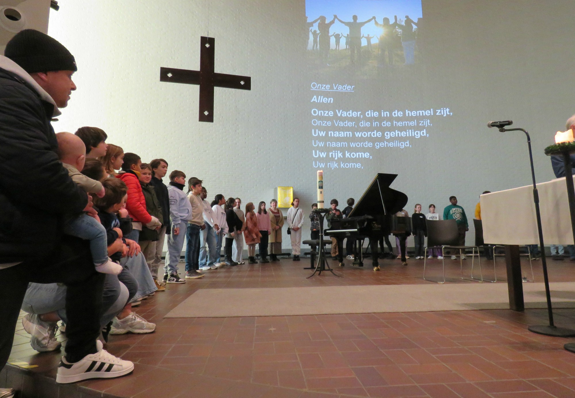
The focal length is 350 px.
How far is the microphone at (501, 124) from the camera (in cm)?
233.2
